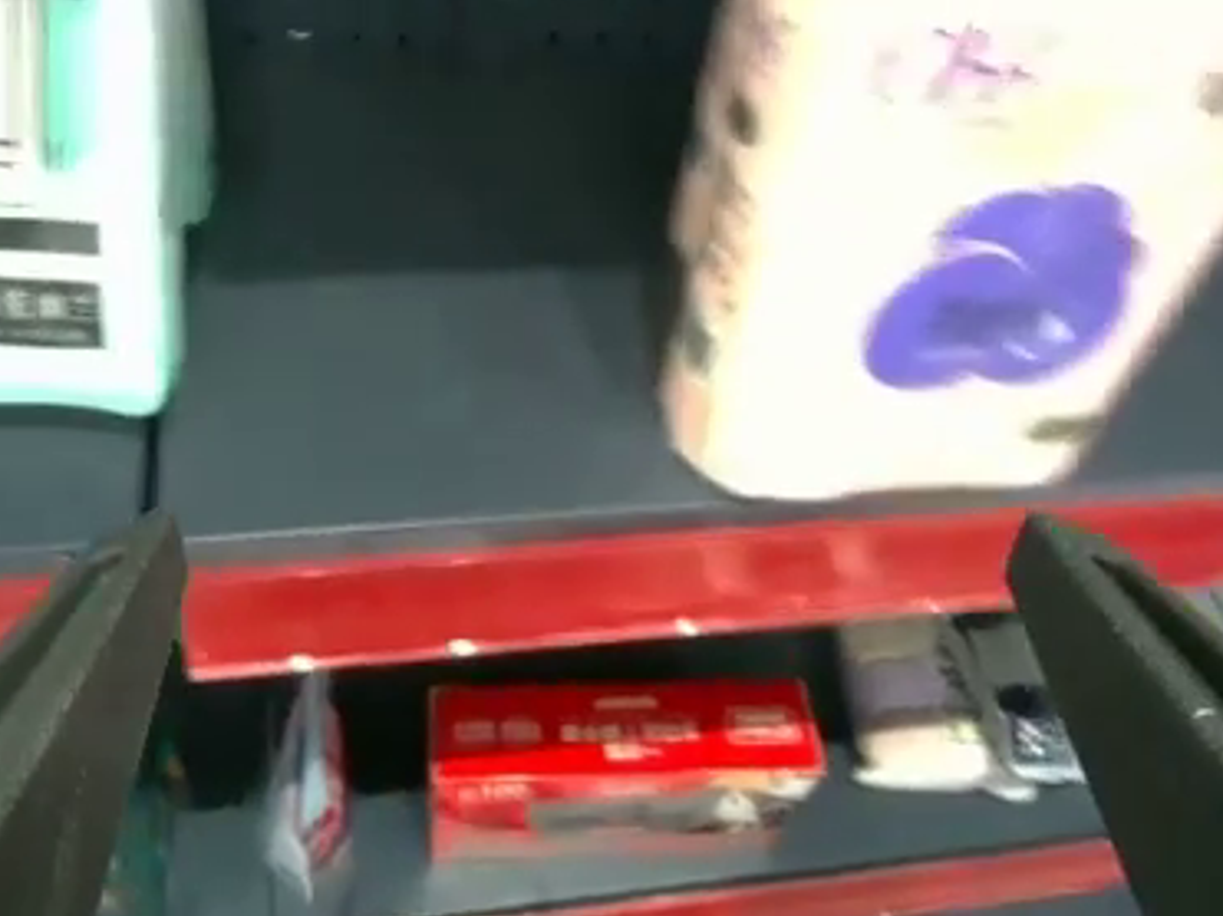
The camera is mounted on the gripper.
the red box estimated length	236 mm.
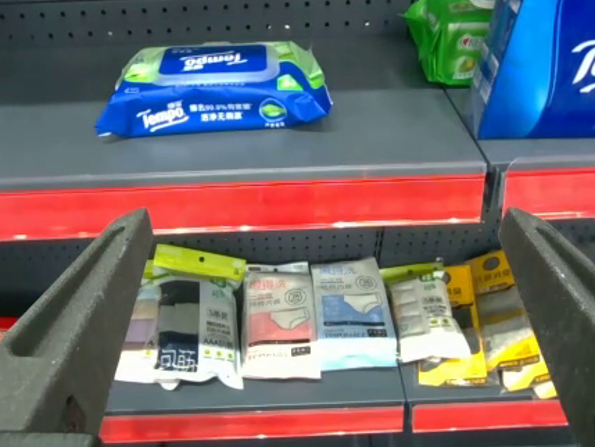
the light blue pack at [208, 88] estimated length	181 mm.
